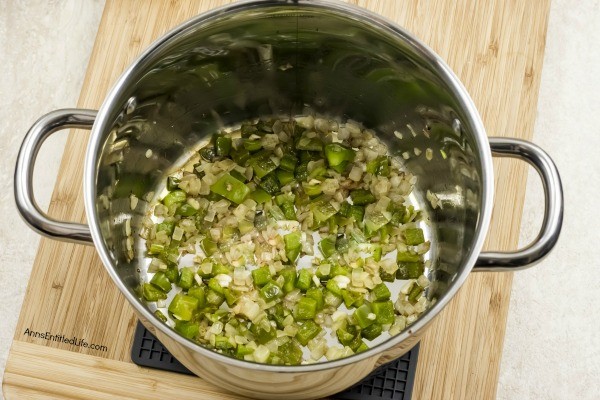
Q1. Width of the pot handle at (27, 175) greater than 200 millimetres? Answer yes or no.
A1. No

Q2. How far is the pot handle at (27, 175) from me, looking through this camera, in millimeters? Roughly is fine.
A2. 700

